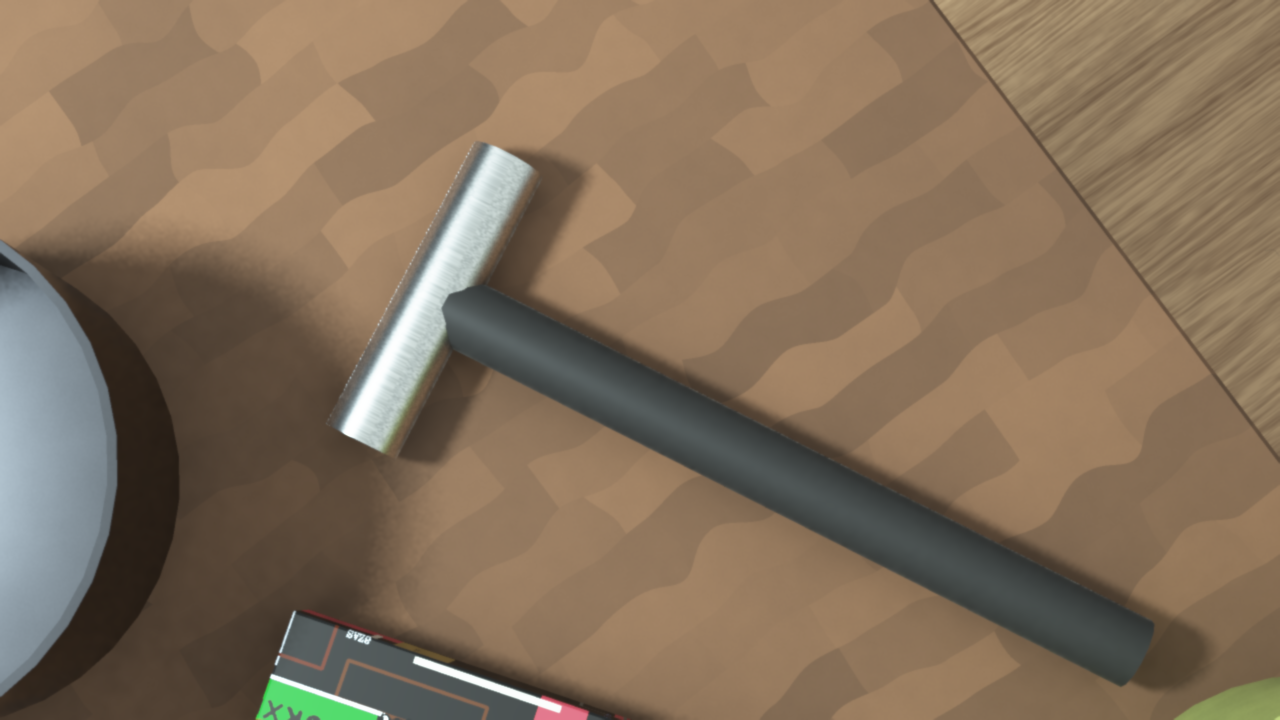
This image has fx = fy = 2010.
1. The hammer at 690,428 is less than 2 m from camera, true?
A: No
B: Yes
B: Yes
2. Where along the depth axis is the spot at 632,329, counting from the camera?
A: 0.705 m
B: 0.323 m
C: 0.148 m
D: 1.537 m
A: 0.705 m
3. Along the viewing direction, how far away is the spot at 62,681?
A: 0.328 m
B: 1.351 m
C: 0.666 m
D: 2.743 m
C: 0.666 m
4. Depth to the spot at 975,327, please.
A: 0.383 m
B: 1.296 m
C: 2.383 m
D: 0.705 m
D: 0.705 m
5. Please verify whether the lens is less than 1 m from the spot at 501,371.
A: Yes
B: No
A: Yes
6. Straight-line distance, the spot at 62,681 to the hammer at 690,428?
A: 0.544 m
B: 0.350 m
C: 0.845 m
D: 0.225 m
D: 0.225 m
7. I'd like the distance from the camera to the spot at 608,609.
A: 2.773 m
B: 0.347 m
C: 1.387 m
D: 0.694 m
D: 0.694 m
